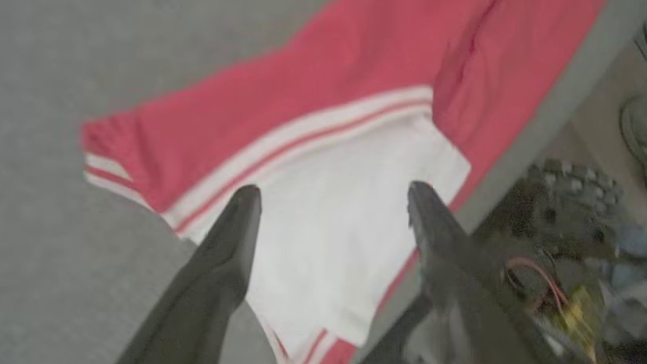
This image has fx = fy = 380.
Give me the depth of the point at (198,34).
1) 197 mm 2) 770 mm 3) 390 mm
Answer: 1) 197 mm
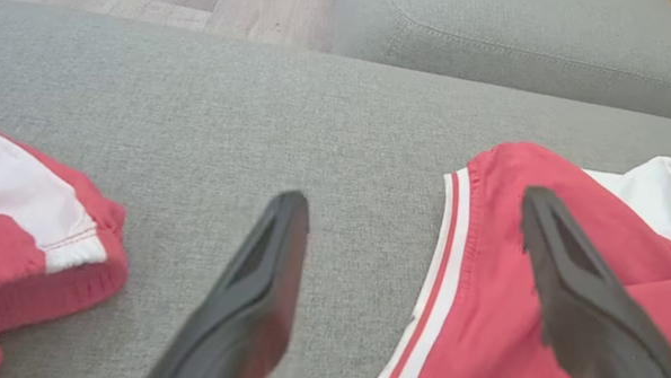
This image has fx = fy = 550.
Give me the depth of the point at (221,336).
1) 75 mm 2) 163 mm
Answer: 1) 75 mm
